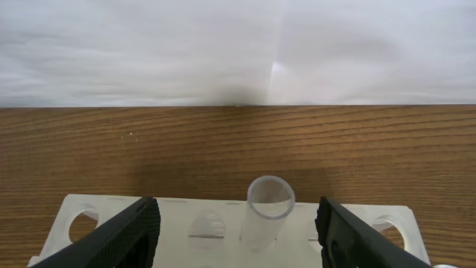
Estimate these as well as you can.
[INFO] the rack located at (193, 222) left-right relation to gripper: Left
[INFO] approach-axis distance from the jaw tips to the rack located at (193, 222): 1 centimeter
